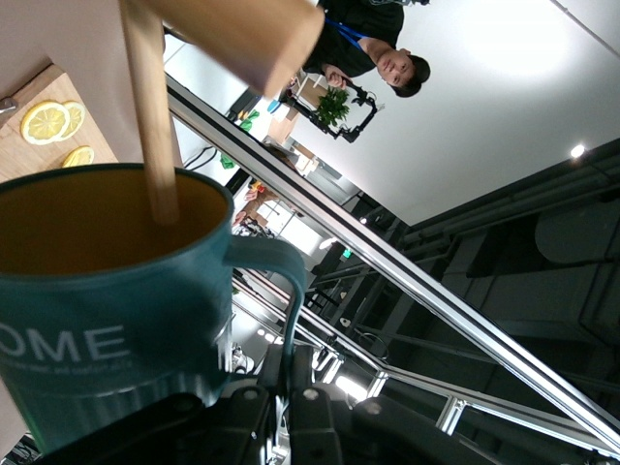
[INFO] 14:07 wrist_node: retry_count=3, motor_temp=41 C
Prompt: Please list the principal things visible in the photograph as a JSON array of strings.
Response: ["mug", "wooden tool", "lemon slices", "wooden board", "person", "green plant", "metal frame", "ceiling light", "robot gripper"]

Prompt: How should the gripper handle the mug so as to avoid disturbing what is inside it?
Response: It should hold the mug firmly by its handle and keep it steady and upright while the wooden tool is inside.

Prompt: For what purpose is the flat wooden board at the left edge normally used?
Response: Cutting and preparing food.

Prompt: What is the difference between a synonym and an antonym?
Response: A synonym is a word with a similar meaning to another word, whereas an antonym is a word with the opposite meaning.

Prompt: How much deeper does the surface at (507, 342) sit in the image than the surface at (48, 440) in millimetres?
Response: 560 mm

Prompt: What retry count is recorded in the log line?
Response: 3

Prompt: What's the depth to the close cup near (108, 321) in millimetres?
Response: 94 mm

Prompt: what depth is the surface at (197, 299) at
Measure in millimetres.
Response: 109 mm

